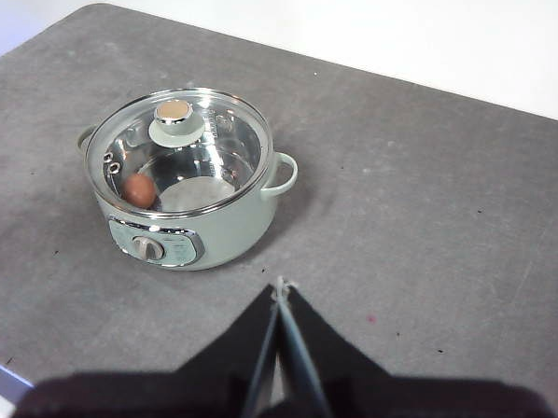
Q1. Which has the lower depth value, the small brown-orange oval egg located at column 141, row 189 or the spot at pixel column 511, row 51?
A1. the small brown-orange oval egg located at column 141, row 189

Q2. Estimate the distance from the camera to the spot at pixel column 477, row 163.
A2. 0.700 metres

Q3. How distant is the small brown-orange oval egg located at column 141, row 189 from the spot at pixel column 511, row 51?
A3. 0.656 metres

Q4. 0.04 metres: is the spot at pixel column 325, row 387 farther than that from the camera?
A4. yes

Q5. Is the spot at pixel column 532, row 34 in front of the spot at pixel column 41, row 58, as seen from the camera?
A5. yes

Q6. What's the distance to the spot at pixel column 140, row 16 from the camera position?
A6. 0.999 metres

